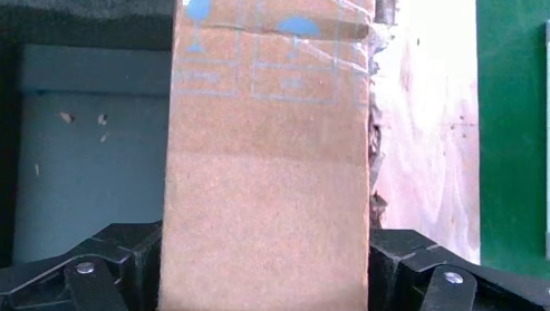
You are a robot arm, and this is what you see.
Compute the depth of the spot at (221, 287) in camera coordinates. (Unit: inches)
The spot at (221, 287) sits about 4.5 in away.
box visible?
Yes.
